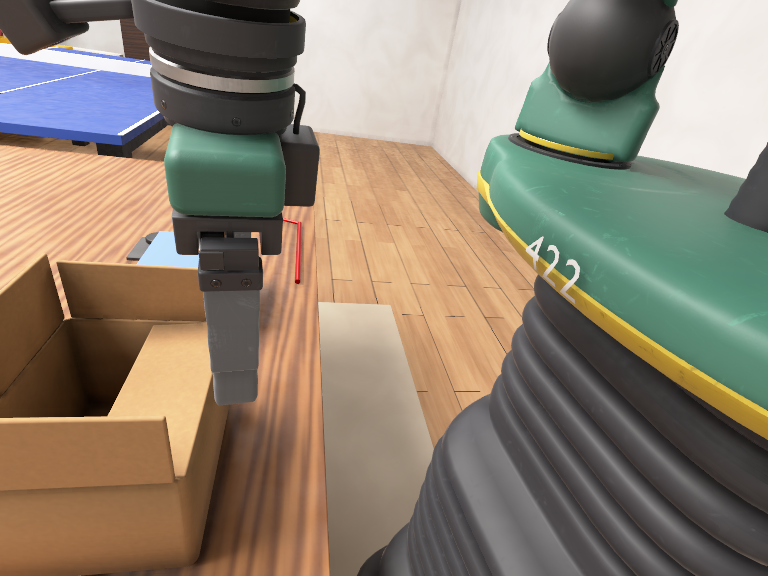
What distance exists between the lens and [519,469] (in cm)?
46.4

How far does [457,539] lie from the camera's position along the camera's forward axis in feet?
1.490

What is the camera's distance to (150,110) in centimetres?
212.8

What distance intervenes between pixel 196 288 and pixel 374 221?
2.900m

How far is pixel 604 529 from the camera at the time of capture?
36.2 cm

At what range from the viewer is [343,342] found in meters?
1.983

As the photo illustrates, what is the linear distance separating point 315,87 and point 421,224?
319.7cm

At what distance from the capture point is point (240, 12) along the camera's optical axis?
0.163 metres

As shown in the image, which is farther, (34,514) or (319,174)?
(319,174)

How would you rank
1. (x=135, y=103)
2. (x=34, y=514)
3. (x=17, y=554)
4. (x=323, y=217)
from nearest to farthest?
(x=34, y=514), (x=17, y=554), (x=135, y=103), (x=323, y=217)

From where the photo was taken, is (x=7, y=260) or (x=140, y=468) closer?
(x=140, y=468)

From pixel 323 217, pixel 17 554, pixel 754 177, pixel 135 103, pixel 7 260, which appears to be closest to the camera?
pixel 754 177

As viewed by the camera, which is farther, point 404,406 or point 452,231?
point 452,231

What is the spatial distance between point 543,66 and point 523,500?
3742 millimetres

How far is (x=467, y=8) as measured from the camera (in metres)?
5.055

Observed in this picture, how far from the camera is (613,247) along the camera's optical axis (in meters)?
0.248

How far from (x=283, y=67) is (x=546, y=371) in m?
0.382

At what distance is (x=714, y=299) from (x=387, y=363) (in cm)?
173.7

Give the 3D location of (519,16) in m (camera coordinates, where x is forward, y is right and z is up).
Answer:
(3.814, 1.224, 2.453)

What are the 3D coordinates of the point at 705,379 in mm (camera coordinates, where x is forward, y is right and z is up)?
(204, 155, -44)

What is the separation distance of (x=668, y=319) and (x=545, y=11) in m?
4.066

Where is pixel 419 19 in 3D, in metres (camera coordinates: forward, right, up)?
(5.305, 0.446, 3.375)

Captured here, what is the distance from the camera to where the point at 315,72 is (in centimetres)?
543.5
